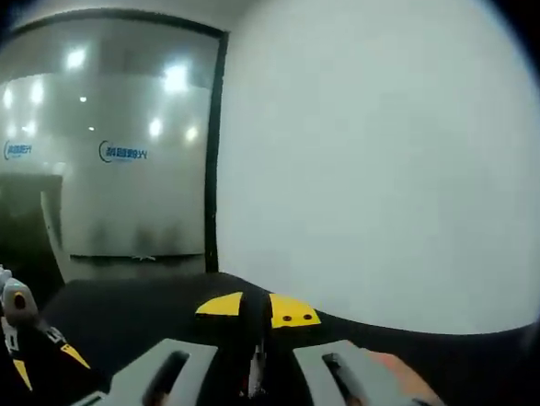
The depth of the surface at (392,106) is 12.4 in.
Of the surface at (236,153) and the surface at (281,108), the one nearer the lens is the surface at (281,108).
From where the picture was taken, the surface at (306,291) is about 18.7 in away.
